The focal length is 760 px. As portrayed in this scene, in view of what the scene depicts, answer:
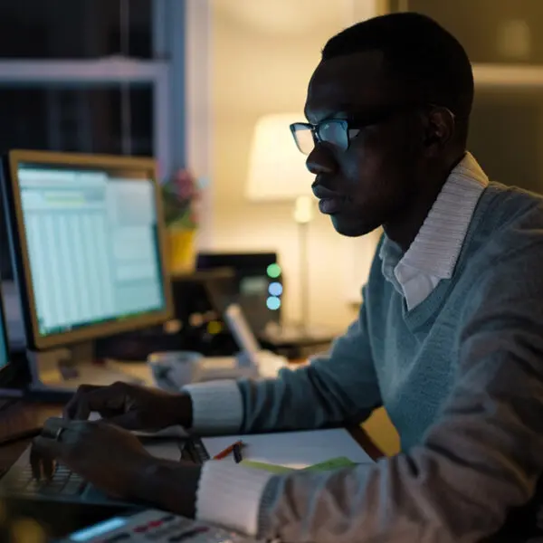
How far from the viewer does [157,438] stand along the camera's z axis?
1.20 metres

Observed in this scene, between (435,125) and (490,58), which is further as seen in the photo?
(490,58)

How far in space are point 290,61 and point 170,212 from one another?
25.1 inches

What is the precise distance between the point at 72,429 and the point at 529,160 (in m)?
2.23

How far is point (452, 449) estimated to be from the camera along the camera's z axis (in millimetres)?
763

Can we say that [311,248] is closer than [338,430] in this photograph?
No

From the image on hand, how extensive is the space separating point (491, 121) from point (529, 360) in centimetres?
206

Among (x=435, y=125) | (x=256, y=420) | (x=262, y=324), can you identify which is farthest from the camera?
(x=262, y=324)

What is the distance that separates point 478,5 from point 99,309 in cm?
175

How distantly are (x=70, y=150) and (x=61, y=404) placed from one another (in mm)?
1419

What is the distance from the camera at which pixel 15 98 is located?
8.48 feet

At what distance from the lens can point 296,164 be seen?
85.7 inches

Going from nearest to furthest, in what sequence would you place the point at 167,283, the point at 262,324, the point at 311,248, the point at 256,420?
the point at 256,420, the point at 167,283, the point at 262,324, the point at 311,248

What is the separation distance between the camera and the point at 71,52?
258 cm

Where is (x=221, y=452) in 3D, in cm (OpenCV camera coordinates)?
(-7, 27, 113)

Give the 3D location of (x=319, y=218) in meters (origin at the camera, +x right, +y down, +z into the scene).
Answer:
(0.16, -0.17, 2.48)

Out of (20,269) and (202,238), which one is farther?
(202,238)

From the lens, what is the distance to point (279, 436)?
1239 millimetres

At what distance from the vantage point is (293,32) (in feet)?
7.95

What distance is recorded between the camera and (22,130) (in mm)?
2637

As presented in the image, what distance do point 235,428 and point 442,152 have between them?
0.55 meters

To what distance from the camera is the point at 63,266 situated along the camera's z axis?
4.80ft

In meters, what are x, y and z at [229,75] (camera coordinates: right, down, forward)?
(-0.13, -0.62, 2.41)
